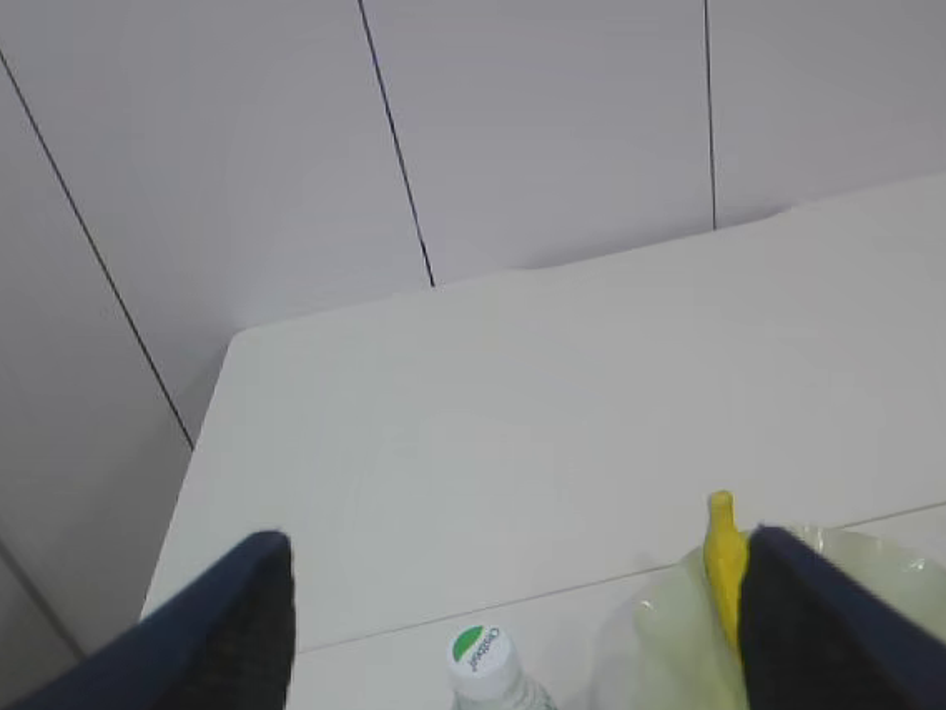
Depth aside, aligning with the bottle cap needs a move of 11mm left and 178mm down.
